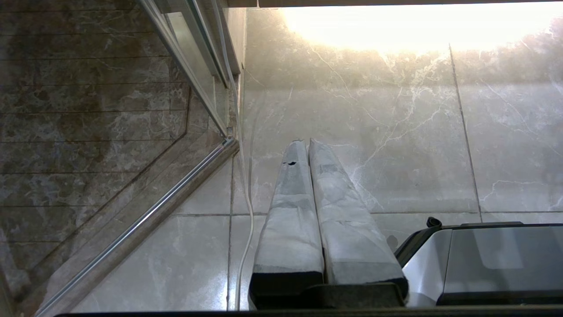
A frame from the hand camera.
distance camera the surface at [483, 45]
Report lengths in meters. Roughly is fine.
The camera is 0.76m from the surface at [483, 45].
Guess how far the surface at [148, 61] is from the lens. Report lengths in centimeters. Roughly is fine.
Roughly 74cm from the viewpoint.
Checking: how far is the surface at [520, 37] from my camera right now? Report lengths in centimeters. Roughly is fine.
It's roughly 76cm from the lens.
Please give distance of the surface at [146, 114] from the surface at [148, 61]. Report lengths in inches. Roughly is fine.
About 6in.
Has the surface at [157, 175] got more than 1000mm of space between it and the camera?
no
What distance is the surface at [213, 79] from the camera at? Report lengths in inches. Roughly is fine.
Approximately 24in.
